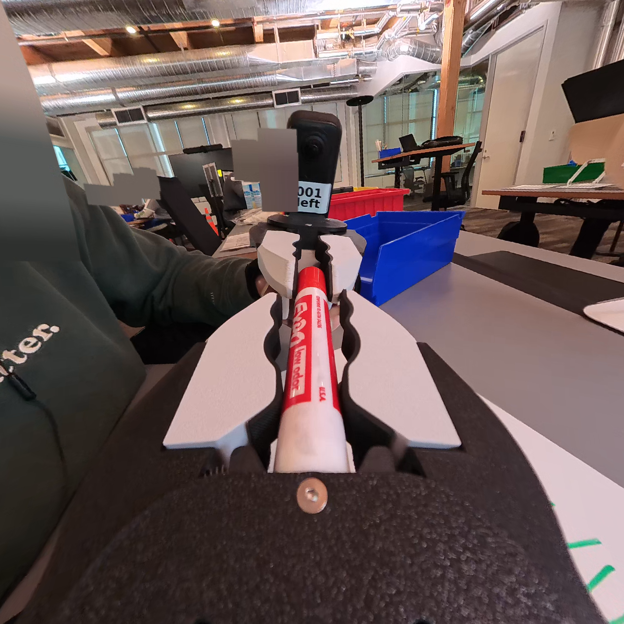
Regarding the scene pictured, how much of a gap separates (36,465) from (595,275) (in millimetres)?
720

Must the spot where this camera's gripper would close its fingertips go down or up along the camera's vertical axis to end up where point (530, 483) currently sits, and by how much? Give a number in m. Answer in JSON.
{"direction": "down", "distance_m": 0.044}

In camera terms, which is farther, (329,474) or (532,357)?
(532,357)

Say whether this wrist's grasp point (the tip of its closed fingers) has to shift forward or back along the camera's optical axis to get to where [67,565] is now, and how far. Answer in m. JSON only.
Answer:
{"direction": "back", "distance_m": 0.100}

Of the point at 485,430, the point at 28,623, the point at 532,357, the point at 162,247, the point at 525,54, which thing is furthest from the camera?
the point at 525,54

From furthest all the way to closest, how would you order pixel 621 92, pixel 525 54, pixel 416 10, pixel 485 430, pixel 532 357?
pixel 525 54
pixel 416 10
pixel 621 92
pixel 532 357
pixel 485 430

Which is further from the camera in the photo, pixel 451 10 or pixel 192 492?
pixel 451 10

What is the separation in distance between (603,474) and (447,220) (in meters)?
0.407

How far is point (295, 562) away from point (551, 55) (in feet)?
19.151

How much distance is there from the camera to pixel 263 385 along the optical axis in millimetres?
77

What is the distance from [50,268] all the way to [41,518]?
0.689ft

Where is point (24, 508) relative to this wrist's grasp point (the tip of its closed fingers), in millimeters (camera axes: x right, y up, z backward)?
(-188, -137, -27)

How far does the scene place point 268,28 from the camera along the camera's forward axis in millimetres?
3828

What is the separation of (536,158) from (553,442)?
5.606 meters

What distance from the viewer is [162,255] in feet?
1.301

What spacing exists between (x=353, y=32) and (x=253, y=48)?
1.634m

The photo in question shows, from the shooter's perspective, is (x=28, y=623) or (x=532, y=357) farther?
(x=532, y=357)

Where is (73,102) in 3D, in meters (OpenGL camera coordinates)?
(-4.055, 3.553, -4.448)

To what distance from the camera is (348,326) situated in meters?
0.101

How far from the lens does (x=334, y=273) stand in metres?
0.152

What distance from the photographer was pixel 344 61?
16.273 ft

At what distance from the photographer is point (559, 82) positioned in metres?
3.625

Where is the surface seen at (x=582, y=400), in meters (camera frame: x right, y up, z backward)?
(0.230, -0.075, -0.222)

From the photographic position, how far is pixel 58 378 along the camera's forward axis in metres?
0.215

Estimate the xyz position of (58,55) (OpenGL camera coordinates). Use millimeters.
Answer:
(-3754, 3807, -3880)

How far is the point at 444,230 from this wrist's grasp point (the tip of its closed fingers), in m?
0.434

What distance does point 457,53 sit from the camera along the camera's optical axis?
136.24 inches
